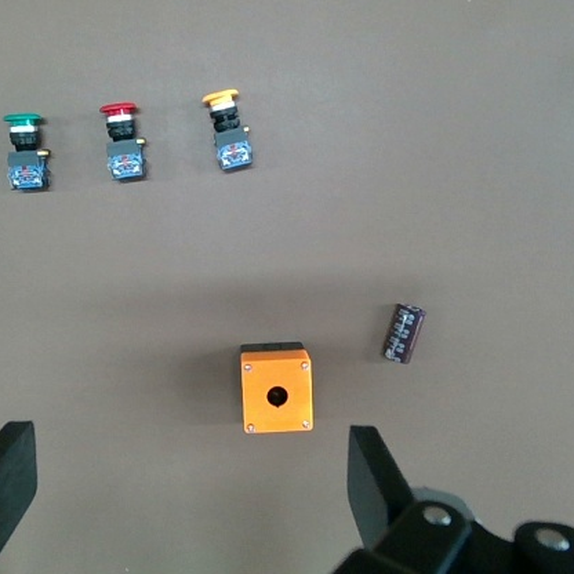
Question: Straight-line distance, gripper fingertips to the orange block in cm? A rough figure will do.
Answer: ~40 centimetres

